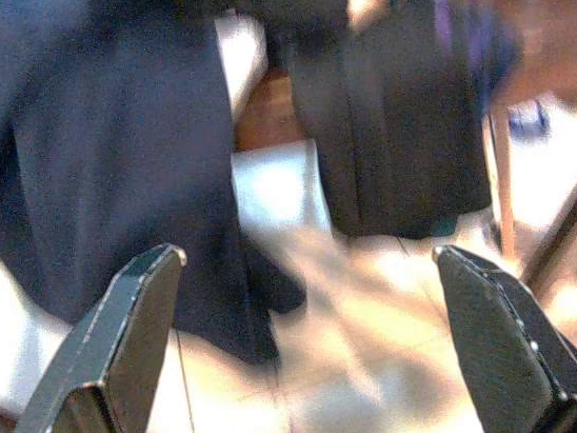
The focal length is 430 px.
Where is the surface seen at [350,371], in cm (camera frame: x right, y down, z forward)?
(12.3, 31.1, 87.4)

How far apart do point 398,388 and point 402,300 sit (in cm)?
19.5

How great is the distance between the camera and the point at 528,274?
0.71m

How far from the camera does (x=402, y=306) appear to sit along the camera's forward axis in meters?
0.96

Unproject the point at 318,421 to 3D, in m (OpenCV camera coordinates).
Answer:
(0.056, 0.385, 0.816)

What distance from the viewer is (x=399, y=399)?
83.4cm

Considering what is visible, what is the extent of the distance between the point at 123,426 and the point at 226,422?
83.3cm

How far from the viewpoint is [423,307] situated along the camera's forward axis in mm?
958

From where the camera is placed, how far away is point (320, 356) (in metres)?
0.90

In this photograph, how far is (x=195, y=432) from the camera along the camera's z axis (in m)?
0.81

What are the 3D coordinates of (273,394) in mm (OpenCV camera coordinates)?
(-30, 348, 850)

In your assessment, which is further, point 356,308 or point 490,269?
point 356,308

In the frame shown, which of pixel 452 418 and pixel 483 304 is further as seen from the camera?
pixel 452 418

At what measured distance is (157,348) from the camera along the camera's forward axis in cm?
9.1

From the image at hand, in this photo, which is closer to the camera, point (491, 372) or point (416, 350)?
point (491, 372)

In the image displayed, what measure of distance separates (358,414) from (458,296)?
0.80 meters

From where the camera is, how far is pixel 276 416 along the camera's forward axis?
82.3 cm

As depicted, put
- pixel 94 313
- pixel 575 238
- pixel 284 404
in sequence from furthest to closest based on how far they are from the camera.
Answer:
pixel 284 404
pixel 575 238
pixel 94 313

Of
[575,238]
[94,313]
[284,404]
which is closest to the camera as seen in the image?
[94,313]

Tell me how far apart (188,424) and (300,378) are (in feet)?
0.75

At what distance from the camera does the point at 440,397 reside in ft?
2.73

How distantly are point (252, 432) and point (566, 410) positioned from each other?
32.91 inches

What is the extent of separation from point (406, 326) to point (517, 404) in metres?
0.90
